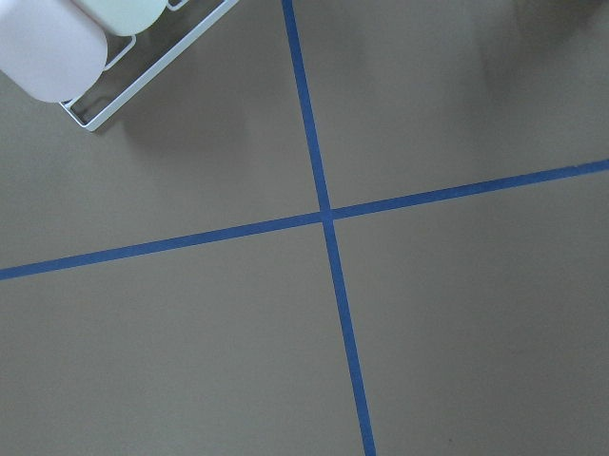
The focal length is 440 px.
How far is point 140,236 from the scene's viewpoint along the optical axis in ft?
1.35

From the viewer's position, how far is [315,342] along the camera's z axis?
40.1cm

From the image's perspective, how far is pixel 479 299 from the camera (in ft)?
1.31

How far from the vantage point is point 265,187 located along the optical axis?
16.14 inches

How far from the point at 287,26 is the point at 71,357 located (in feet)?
1.21

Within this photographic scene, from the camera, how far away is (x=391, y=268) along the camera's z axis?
403mm

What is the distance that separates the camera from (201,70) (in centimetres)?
41.7

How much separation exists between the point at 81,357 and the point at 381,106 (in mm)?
361

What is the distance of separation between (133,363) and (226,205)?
0.550 ft

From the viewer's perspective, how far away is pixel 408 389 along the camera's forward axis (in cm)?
39.7

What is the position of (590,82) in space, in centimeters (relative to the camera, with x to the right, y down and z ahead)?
(26.4, -13.7, 40.7)

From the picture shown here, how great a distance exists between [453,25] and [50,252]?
43.2 centimetres

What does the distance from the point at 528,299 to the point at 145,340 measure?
0.35 metres

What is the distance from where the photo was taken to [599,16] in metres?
0.41

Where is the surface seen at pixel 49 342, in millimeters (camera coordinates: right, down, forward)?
(-236, 104, 408)

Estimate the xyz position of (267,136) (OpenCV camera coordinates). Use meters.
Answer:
(-0.035, -0.088, 0.412)

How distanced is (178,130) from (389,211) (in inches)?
8.29

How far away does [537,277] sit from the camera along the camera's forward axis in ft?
1.31
